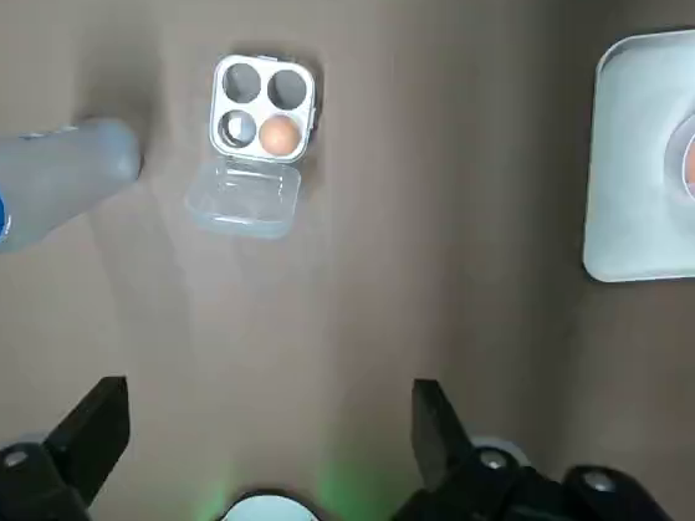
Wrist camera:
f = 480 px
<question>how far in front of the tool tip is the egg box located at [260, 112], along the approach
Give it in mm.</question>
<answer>Estimated 357 mm.</answer>
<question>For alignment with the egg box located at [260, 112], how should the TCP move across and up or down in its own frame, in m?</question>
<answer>Go 0.038 m left and 0.126 m up.</answer>
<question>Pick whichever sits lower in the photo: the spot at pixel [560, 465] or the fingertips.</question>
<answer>In the photo, the spot at pixel [560, 465] appears lower than the fingertips.</answer>
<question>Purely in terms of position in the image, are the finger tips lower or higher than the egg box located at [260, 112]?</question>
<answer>The finger tips are lower in the image.</answer>
